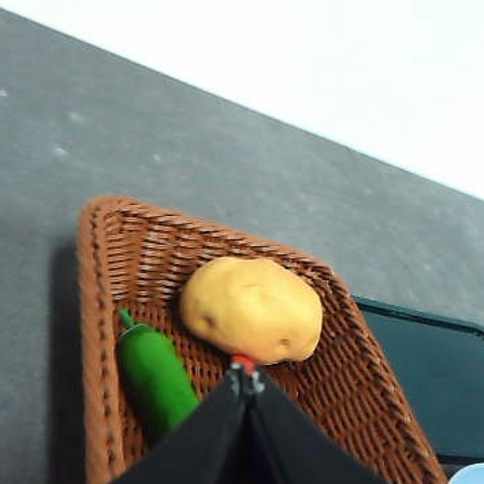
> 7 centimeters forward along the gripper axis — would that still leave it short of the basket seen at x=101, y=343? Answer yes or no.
yes
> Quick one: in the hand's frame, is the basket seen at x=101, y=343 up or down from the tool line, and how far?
It's 6.1 centimeters down.
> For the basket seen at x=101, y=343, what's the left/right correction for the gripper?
6.6 centimeters left or so.
